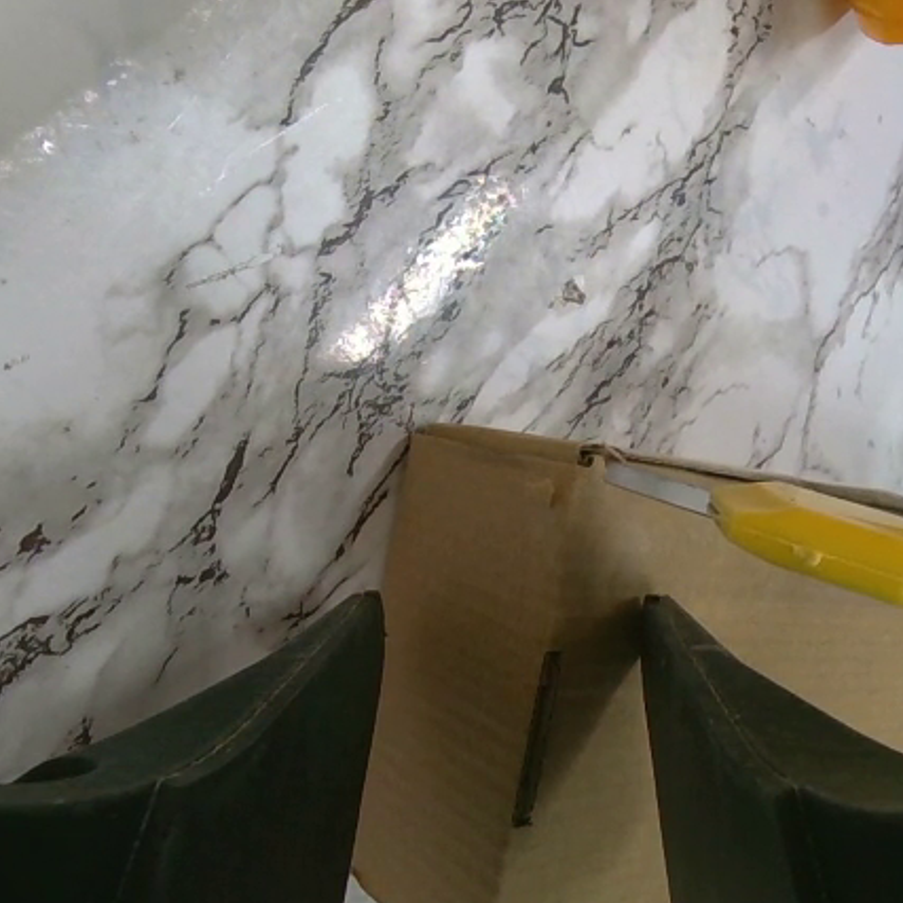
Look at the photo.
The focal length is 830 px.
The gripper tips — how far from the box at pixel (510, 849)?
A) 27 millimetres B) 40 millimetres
B
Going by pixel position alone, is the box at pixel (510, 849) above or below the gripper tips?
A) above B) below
B
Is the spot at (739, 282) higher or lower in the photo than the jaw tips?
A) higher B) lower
A
